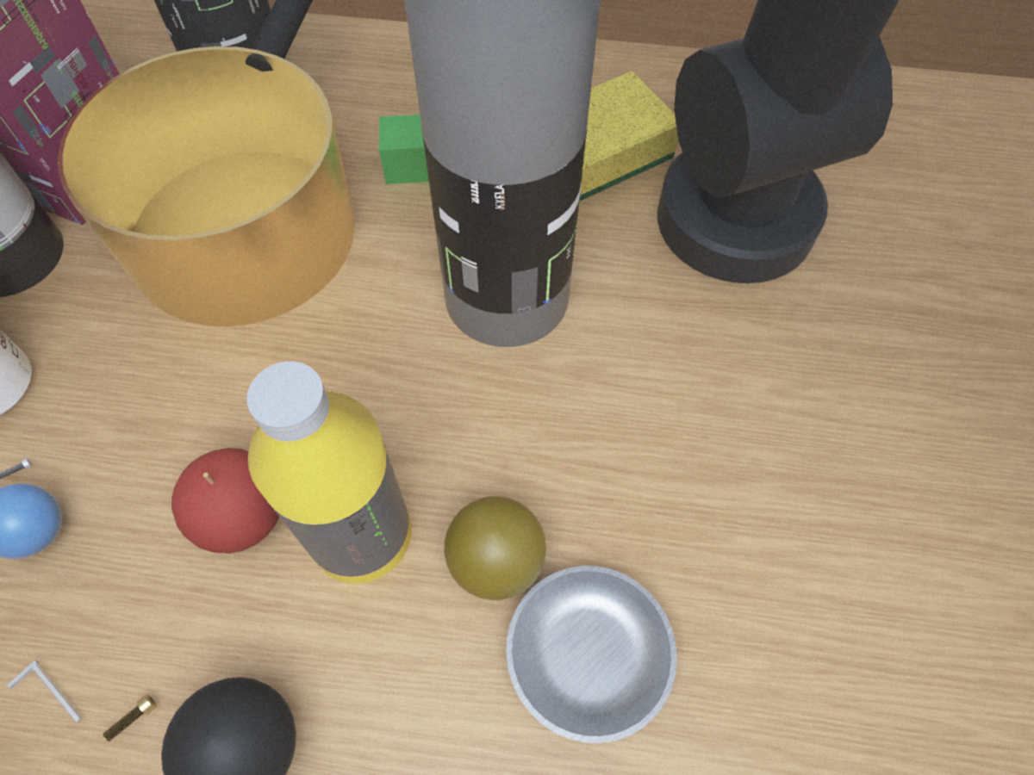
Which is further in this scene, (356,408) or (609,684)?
(609,684)

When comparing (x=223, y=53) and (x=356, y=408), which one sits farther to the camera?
(x=223, y=53)

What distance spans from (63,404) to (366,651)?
0.263 m

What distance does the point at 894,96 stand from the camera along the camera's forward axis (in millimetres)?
648

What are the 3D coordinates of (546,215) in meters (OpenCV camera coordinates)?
(0.016, -0.093, 0.421)

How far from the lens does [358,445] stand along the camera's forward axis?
34.3 cm

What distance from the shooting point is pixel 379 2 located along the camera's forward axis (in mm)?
1723

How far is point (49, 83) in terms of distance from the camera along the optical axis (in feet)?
1.671

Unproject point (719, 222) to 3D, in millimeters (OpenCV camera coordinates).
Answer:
(140, -114, 536)

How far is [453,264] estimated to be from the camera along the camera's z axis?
1.540ft

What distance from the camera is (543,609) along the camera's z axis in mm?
434

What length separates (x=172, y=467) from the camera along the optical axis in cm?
48.4

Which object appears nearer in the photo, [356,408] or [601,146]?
[356,408]

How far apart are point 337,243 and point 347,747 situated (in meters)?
0.321

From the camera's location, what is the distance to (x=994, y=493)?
1.565 feet

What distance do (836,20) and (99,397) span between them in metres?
0.488

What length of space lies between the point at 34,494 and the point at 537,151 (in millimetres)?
338
